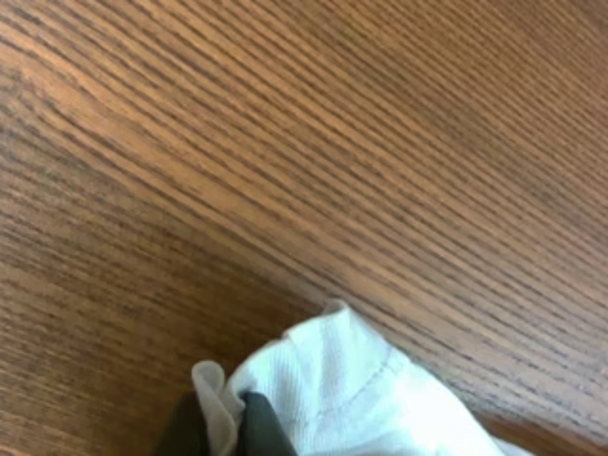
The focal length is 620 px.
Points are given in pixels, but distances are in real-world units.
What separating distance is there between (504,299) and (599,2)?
8.6cm

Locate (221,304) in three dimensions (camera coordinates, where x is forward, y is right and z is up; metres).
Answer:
(0.130, -0.018, -0.016)

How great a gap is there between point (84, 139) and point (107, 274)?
0.088 ft

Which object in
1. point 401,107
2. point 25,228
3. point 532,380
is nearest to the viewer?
point 25,228

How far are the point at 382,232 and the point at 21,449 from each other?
8.9 centimetres

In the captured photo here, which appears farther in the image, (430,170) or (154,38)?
(430,170)

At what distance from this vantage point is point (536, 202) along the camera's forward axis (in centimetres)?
16.8

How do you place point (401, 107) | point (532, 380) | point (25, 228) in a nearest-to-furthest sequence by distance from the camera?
point (25, 228) → point (401, 107) → point (532, 380)

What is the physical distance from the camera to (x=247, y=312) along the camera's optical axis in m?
0.133

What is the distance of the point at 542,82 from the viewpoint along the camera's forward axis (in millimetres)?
167

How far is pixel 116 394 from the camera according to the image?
0.121m

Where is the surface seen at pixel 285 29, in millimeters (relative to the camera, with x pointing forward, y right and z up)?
(134, -4, 44)

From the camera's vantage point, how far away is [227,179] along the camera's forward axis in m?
0.129

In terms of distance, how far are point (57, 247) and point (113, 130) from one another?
26 mm

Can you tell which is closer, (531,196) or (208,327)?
(208,327)

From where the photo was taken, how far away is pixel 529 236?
167 millimetres

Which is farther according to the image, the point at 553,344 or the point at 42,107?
the point at 553,344

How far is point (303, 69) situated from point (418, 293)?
0.060 meters

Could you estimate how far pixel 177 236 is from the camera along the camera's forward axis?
125 mm

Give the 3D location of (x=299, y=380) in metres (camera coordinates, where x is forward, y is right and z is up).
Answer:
(0.135, -0.001, -0.033)

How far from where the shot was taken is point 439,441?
5.99 inches

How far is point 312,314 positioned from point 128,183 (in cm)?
5.0

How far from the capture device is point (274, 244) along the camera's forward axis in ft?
0.443
